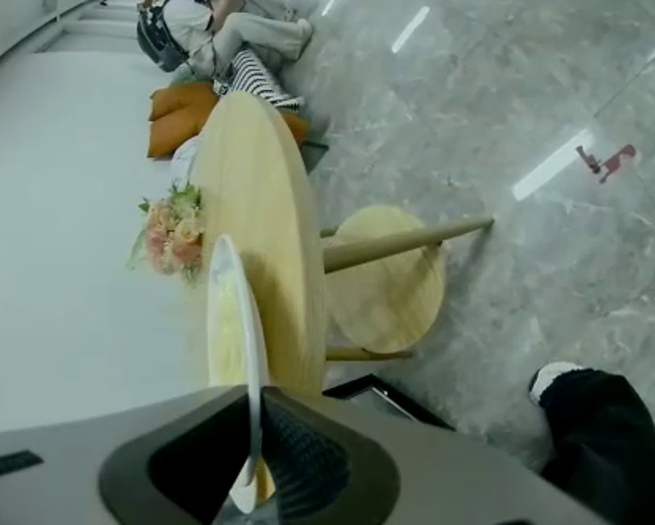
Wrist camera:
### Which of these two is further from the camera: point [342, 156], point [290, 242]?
point [342, 156]

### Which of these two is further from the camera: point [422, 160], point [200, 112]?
point [200, 112]

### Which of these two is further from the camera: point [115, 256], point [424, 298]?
point [115, 256]

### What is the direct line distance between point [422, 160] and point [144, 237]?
84.1 centimeters

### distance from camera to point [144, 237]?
31.2 centimeters

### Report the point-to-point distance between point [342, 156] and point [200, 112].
98.0 centimeters

